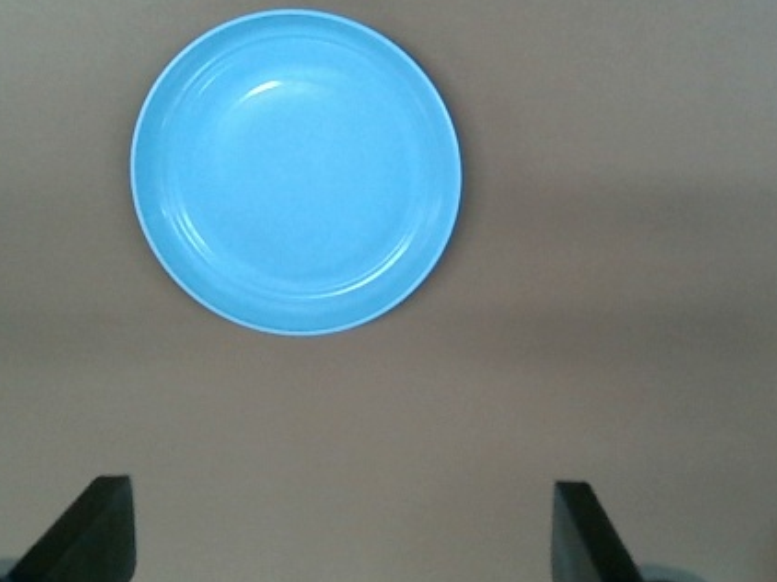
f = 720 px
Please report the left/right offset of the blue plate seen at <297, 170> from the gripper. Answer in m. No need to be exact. 0.05 m to the left.
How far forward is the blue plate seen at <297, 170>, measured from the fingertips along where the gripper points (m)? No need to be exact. About 0.29 m.
